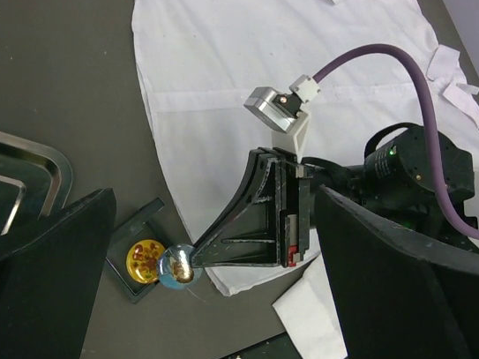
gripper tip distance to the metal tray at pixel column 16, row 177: 11.2 inches.
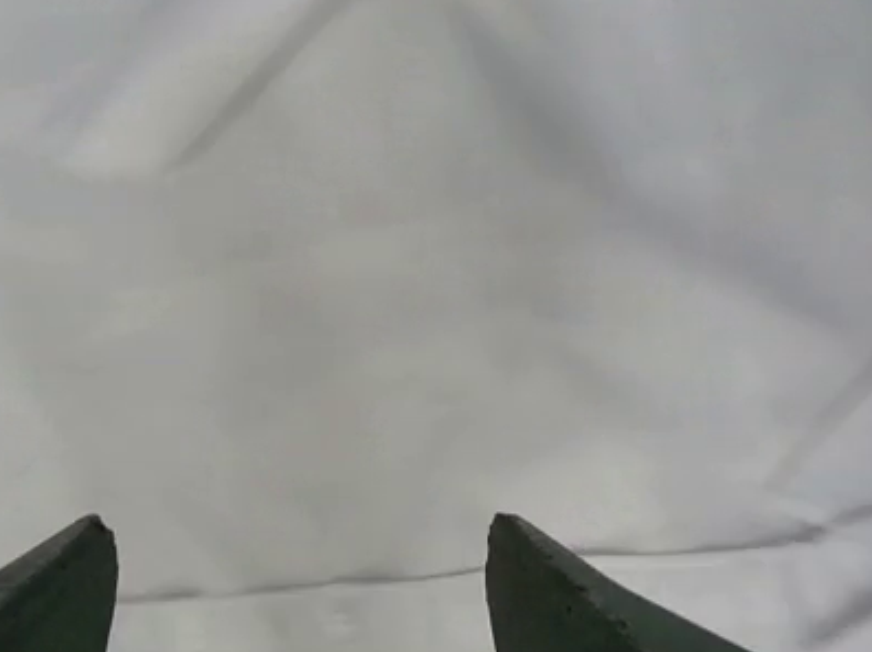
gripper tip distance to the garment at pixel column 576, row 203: 6.3 inches.
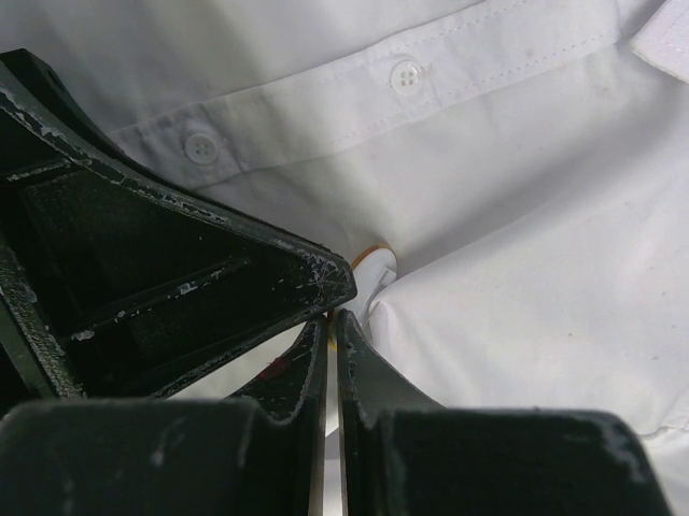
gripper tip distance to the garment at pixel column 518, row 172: 3.4 inches.
